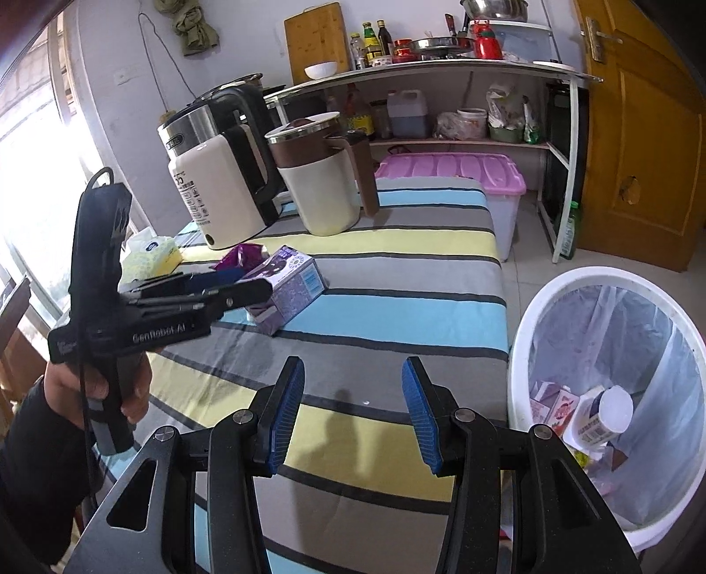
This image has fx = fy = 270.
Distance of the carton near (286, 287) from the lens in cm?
I'd estimate 22.1 cm.
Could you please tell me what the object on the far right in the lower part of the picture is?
It is a round trash bin with a plastic liner and some discarded items inside.
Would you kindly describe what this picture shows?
A hand-held gripper on the left reaches towards a small box on a table with a striped cloth, with two jugs or kettles behind it, a cluttered shelf in the background, and another gripper's jaws in the foreground.
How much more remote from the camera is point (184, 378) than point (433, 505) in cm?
Roughly 10.5 cm farther from the camera.
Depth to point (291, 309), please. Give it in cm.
Looks like 23.2 cm.
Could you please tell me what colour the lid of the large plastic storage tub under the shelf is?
Pink
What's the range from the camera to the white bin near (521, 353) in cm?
The depth is 15.2 cm.
